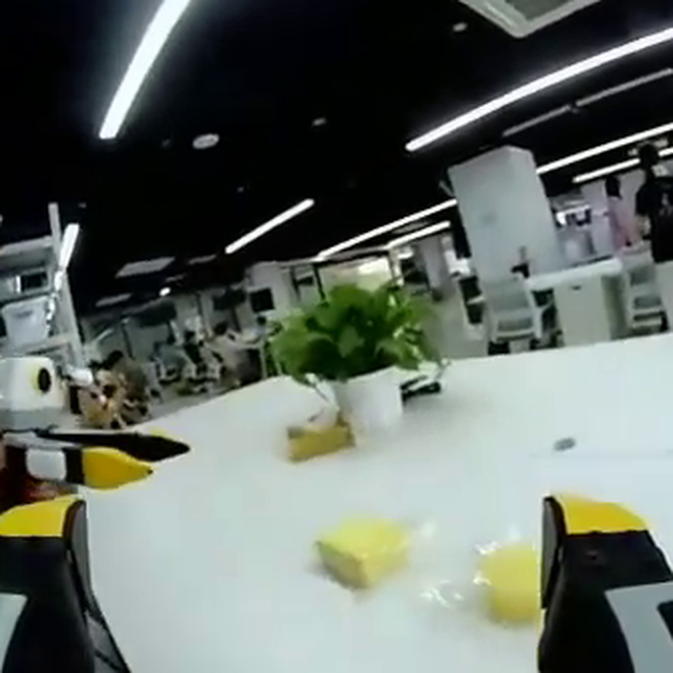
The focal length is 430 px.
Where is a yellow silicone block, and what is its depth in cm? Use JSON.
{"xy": [362, 547], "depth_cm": 39.2}
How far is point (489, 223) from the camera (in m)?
5.143
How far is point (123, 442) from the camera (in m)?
0.313
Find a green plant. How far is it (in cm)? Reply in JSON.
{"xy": [362, 330], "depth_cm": 86.2}
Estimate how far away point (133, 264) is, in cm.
550.6
